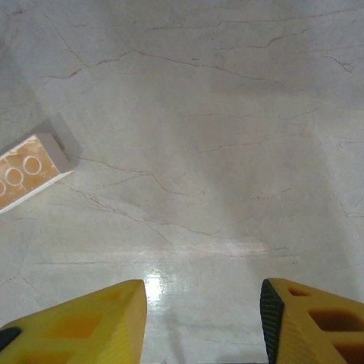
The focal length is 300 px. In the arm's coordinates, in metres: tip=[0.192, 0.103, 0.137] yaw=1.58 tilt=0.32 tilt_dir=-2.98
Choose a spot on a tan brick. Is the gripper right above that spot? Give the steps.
Tan brick: pixel (12, 176)
Spot straight below the gripper: (211, 205)
Error right in the picture ≈ -0.137 m
Error up in the picture ≈ 0.026 m
Picture right, in the arm's axes = (cos(yaw), sin(yaw)) = (cos(1.58), sin(1.58)) = (-0.009, 1.000)
Picture up, in the arm's axes = (-sin(yaw), cos(yaw)) = (-1.000, -0.009)
Move = error right × picture right + error up × picture up = -0.137 × (-0.009, 1.000) + 0.026 × (-1.000, -0.009) = (-0.025, -0.137) m
Target = tip + move = (0.192, 0.103) + (-0.025, -0.137) = (0.167, -0.034) m
Length of the move = √((-0.025)² + (-0.137)²) = 0.139 m
Lined up (within 0.02 m)? 0.139 ≥ 0.02, so no
